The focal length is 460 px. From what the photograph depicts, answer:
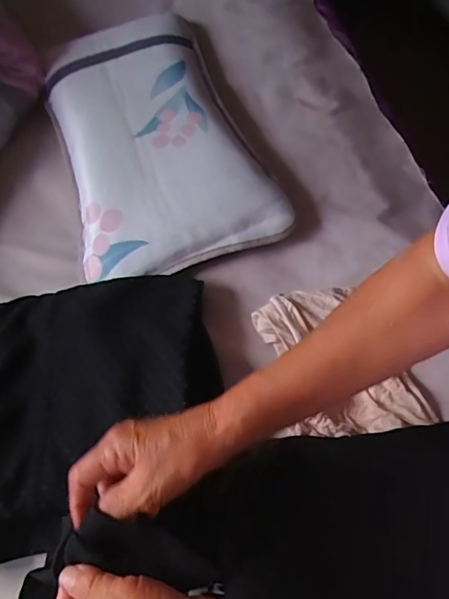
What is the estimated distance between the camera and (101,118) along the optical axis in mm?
608

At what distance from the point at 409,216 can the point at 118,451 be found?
1.470 feet

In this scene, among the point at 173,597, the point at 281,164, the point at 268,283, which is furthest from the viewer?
the point at 281,164

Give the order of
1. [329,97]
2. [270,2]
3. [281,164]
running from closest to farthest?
1. [281,164]
2. [329,97]
3. [270,2]

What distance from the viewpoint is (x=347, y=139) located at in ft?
2.095

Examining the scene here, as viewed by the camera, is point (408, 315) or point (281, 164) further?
point (281, 164)

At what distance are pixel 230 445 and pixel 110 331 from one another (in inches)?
8.39

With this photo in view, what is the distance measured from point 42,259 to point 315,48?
52.8cm

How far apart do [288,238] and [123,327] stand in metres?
0.220

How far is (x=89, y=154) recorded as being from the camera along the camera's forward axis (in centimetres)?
58.7

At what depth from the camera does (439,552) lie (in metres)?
0.389

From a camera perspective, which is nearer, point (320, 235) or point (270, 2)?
point (320, 235)

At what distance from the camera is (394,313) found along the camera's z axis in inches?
11.82

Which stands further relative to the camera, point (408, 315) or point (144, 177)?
point (144, 177)

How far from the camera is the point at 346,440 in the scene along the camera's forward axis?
0.433 meters

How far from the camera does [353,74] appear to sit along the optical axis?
692 millimetres

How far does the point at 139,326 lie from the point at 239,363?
10.9 centimetres

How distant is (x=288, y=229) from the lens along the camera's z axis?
1.773 feet

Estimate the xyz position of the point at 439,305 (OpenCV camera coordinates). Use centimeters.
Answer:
(14.1, 0.4, 29.6)

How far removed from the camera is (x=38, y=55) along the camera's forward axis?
2.188 feet

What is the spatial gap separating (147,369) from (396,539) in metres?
0.266

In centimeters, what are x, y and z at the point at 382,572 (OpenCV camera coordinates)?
(13.2, 22.8, 39.2)

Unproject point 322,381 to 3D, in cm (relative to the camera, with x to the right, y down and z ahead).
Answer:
(6.7, 5.5, 31.3)
